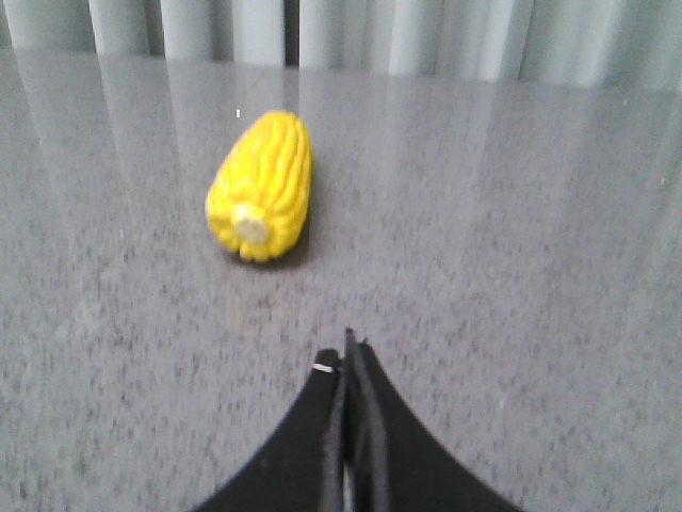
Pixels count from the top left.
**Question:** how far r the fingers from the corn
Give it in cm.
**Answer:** 15.4

